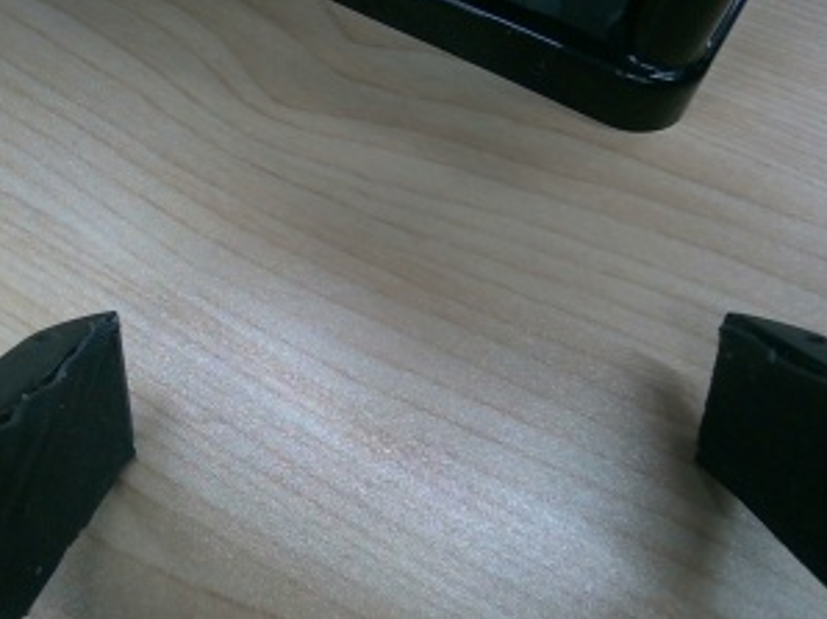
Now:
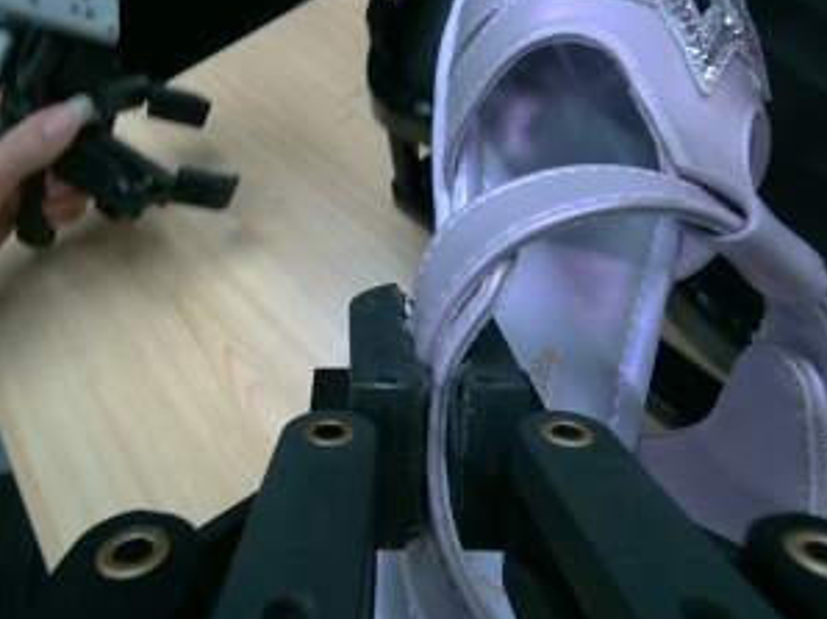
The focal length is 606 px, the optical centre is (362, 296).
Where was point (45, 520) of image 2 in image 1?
out of view
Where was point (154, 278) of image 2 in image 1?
out of view
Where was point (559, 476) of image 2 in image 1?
on the gripper
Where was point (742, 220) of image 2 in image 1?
out of view
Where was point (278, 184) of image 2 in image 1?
out of view
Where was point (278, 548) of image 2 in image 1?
on the gripper
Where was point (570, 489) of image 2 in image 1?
on the gripper
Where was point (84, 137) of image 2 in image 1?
out of view
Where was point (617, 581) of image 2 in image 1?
on the gripper
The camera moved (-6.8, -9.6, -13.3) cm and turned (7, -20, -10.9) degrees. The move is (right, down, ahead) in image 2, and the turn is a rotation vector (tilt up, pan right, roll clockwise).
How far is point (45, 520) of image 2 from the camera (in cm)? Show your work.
In image 1: out of view, so can't triangulate
Depth ≈ 29.7 cm
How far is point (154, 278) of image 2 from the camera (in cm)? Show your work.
In image 1: out of view, so can't triangulate
Depth ≈ 38.2 cm
